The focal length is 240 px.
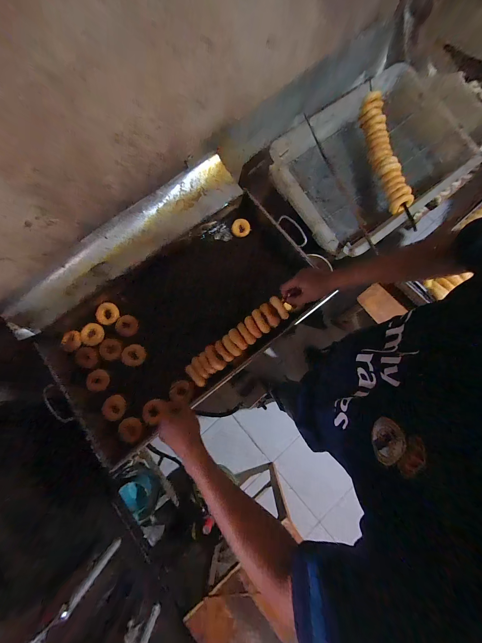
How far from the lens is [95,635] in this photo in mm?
564

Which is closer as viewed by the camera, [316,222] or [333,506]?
[316,222]

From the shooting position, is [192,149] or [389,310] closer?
[192,149]

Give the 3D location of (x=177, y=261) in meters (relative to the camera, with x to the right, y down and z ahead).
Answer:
(-0.236, -0.225, 0.878)

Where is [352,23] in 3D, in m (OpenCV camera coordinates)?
(0.350, -0.938, 0.741)

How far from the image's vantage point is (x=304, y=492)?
1.376 m

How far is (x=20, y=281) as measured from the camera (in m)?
0.652

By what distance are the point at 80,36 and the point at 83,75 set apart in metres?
0.050

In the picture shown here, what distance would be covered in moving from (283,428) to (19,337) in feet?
4.615

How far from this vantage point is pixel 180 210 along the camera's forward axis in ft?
2.637

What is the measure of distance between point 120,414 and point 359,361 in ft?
2.448

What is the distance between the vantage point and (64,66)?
417 mm

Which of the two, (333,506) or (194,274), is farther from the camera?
(333,506)

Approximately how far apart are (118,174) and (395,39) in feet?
3.462

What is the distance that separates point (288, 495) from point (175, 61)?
1.834 m

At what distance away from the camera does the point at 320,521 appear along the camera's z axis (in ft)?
4.261

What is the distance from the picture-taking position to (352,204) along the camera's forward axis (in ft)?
2.958

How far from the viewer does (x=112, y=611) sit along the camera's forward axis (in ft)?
2.067

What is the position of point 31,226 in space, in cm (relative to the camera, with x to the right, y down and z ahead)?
(-51.5, -23.3, 57.9)

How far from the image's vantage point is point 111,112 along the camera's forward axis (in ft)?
1.687

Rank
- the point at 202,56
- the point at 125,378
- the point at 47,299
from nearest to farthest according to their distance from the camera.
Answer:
the point at 202,56, the point at 47,299, the point at 125,378

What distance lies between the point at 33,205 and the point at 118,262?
25.7cm

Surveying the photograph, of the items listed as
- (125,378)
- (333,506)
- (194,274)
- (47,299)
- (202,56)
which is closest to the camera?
(202,56)
